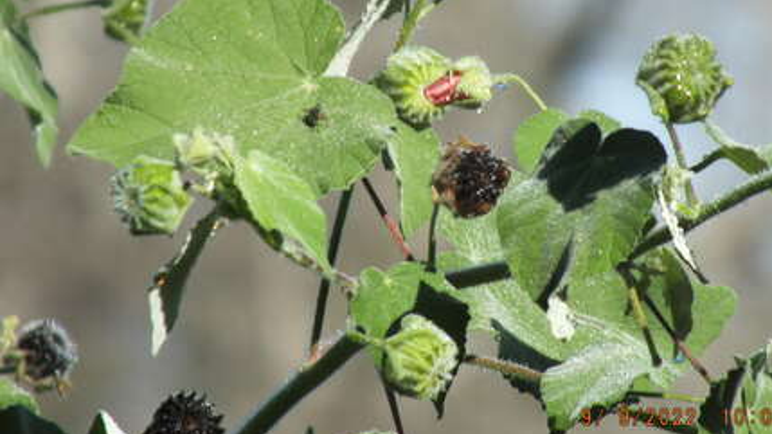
measured depth of the dark brown seed pod seen at (468, 179) (inches): 14.8
viewer distance to the green seed capsule seen at (682, 78) (inches): 14.9
the spot at pixel (625, 332) range from camera (inches): 15.8
the heart-shaped green leaf seen at (243, 87) range from camera (inches): 15.0
the spot at pixel (240, 58) distance from viewpoint (inches): 15.1
